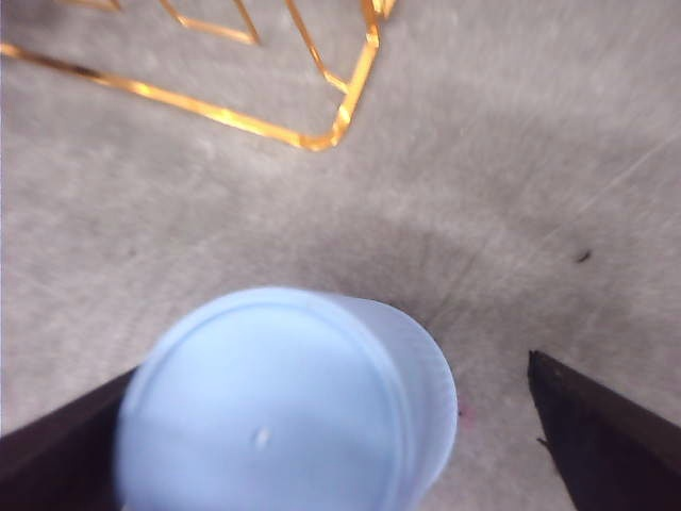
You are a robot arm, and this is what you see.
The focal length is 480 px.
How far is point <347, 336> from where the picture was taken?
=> 0.091m
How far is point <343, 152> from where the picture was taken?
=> 0.219m
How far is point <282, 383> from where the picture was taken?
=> 0.090m
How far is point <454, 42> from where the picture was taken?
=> 0.224m
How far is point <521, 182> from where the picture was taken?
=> 0.204m
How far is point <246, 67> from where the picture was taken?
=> 0.237m
